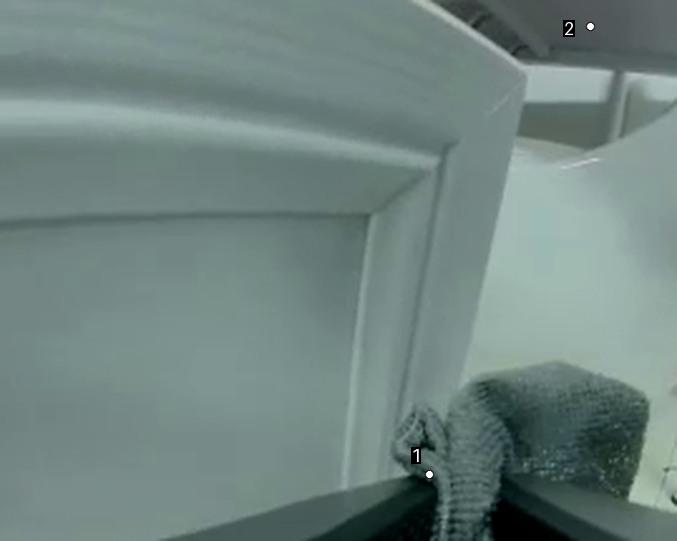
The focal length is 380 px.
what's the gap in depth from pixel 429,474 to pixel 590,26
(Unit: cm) 43.9cm
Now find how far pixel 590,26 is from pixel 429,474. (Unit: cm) 80.2cm
